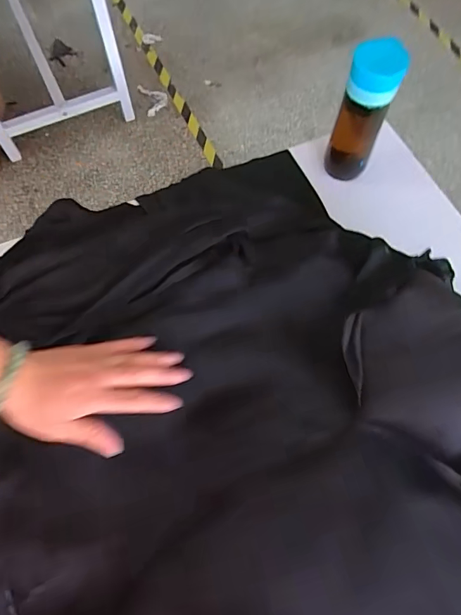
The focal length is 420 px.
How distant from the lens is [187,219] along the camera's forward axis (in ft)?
1.94

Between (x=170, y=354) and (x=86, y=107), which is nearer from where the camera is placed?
(x=170, y=354)

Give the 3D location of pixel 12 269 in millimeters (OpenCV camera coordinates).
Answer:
(-294, -51, 571)

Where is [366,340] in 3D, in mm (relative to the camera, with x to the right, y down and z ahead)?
(151, 36, 466)

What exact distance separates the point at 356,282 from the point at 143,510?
0.34 metres

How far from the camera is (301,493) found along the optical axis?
403 millimetres

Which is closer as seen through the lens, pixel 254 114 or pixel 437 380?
pixel 437 380

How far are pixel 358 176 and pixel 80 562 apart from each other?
2.117 ft

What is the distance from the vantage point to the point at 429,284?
0.47 meters

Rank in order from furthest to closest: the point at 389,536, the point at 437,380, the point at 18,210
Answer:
the point at 18,210 > the point at 437,380 > the point at 389,536

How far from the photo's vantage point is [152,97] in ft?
5.94

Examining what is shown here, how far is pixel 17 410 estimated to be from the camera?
41.3 centimetres

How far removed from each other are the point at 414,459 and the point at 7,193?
67.13 inches

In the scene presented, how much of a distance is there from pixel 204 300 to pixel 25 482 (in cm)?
28.6

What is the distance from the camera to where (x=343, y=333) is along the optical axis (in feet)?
1.54

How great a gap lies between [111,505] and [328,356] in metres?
0.28

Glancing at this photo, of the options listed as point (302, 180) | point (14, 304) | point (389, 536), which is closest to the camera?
point (389, 536)

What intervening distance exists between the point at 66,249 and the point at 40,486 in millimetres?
302

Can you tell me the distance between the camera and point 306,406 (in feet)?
1.47

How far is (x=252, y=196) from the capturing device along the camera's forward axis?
0.64 meters

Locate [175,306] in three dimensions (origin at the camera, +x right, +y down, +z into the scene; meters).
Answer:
(-0.069, -0.001, 0.525)

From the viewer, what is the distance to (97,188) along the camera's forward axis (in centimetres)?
162.5

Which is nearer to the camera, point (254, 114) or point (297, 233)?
point (297, 233)
